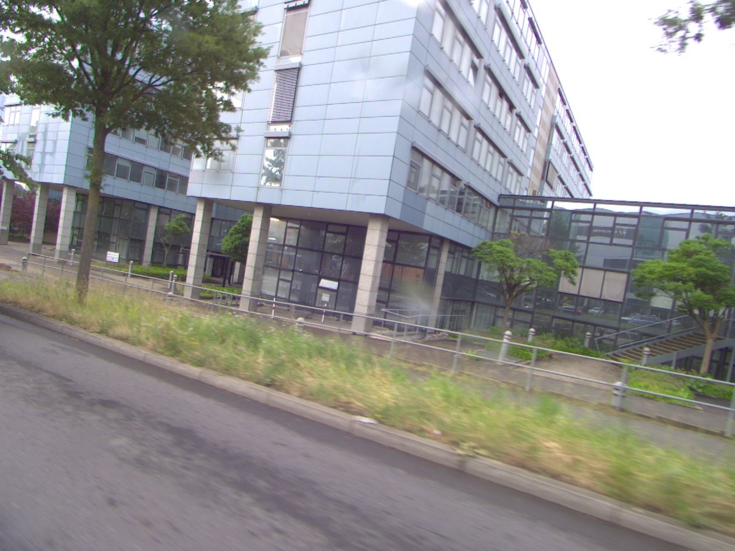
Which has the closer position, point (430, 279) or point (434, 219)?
point (434, 219)

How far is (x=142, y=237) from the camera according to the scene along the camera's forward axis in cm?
4218

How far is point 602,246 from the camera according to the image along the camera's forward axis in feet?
95.9

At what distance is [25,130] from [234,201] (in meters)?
28.7

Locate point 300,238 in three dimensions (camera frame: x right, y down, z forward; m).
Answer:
(-4.55, -2.37, 30.50)

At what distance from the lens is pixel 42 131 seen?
38179 millimetres

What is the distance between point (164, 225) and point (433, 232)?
27.7 metres

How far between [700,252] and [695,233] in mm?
7255

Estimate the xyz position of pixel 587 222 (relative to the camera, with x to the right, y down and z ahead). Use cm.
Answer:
(1400, -322, 2972)

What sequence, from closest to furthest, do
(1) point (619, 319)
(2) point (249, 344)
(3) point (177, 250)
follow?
(2) point (249, 344), (1) point (619, 319), (3) point (177, 250)

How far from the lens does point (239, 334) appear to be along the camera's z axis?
24.8 feet

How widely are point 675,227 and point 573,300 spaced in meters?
6.73

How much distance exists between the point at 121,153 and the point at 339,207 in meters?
28.1

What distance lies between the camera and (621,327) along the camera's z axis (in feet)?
92.9

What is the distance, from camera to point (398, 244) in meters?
26.5

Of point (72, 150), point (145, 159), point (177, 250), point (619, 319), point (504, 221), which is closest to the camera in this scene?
point (619, 319)

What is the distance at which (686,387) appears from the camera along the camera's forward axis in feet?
57.0

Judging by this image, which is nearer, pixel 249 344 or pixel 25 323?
pixel 249 344

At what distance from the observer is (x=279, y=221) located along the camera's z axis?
31.5 m

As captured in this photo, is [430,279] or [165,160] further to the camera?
[165,160]

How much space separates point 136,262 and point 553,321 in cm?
3634

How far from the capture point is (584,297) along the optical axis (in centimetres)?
2948

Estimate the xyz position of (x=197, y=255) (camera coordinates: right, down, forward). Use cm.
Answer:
(-1032, -119, 2712)
